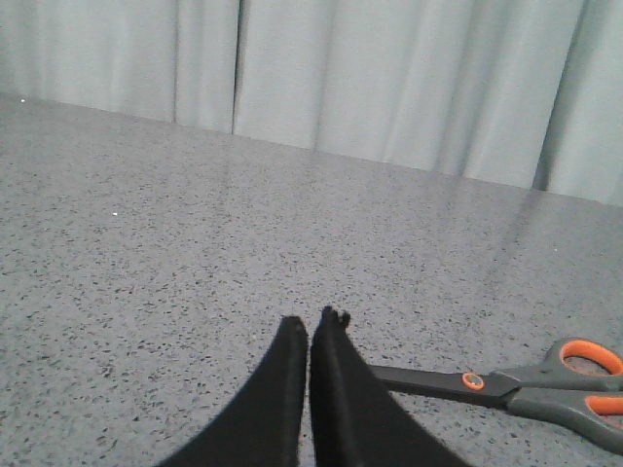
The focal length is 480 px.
Query: In this picture, the scissors is left of the gripper or right?
Result: right
Query: After going 5 cm forward, am I still short of the scissors? (Y/N)
Result: Y
Query: Which way, up or down in its own camera frame, should the end effector shift to point directly at the scissors?
Result: down
